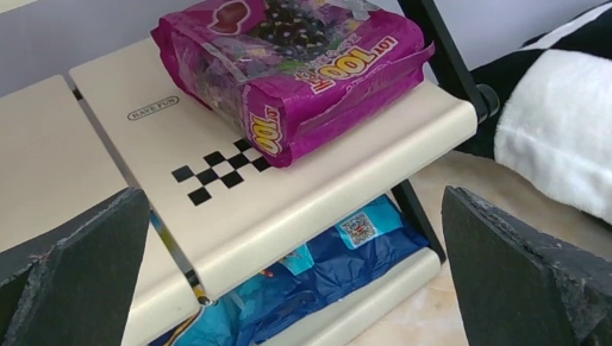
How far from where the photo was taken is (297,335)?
1.581 ft

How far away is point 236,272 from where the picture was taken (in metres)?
0.308

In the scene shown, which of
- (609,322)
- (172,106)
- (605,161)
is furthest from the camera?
(605,161)

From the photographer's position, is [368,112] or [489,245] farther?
[368,112]

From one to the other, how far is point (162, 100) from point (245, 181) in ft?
0.365

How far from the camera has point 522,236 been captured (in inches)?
4.19

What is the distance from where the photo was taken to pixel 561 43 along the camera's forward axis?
52.2 cm

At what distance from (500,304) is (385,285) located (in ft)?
1.344

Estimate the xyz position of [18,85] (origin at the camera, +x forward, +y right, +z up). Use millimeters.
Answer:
(564, -325, 99)

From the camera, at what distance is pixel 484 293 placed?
0.396 ft

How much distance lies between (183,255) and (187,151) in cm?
8.5

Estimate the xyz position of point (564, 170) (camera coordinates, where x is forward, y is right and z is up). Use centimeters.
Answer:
(49.5, 24.6, 0.3)

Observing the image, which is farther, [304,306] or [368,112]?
[304,306]

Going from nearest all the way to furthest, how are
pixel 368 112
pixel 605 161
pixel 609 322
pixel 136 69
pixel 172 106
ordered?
1. pixel 609 322
2. pixel 368 112
3. pixel 172 106
4. pixel 136 69
5. pixel 605 161

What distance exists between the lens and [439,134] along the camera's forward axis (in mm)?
367

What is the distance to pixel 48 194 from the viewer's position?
340 mm

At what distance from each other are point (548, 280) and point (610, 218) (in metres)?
0.457

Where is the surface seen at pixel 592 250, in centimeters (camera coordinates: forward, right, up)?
(55.6, 30.3, -8.1)

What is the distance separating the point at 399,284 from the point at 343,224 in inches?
3.14

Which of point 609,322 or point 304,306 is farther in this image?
point 304,306

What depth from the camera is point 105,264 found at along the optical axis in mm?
115

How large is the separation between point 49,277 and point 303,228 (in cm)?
24.2

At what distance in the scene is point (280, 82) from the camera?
31.4 centimetres
